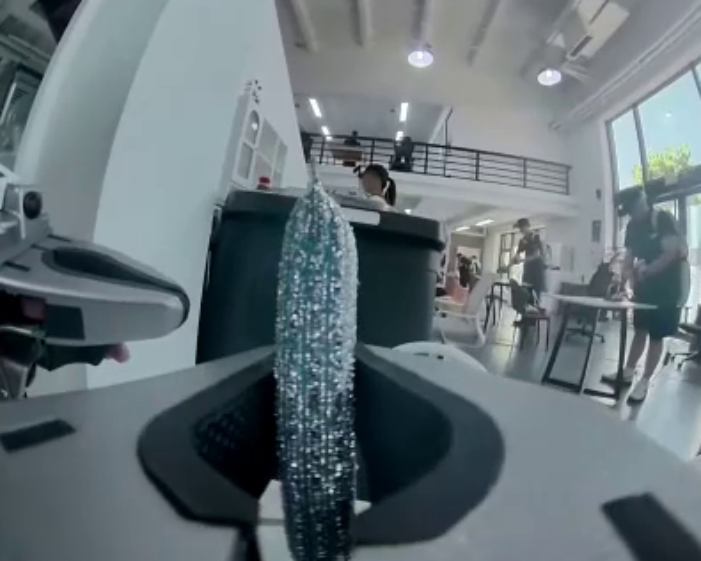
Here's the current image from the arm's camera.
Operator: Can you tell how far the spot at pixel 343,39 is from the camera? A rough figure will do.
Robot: approximately 14 feet
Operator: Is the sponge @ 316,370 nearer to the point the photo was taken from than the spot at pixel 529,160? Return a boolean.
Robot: true
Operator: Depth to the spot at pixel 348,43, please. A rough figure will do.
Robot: approximately 15 feet
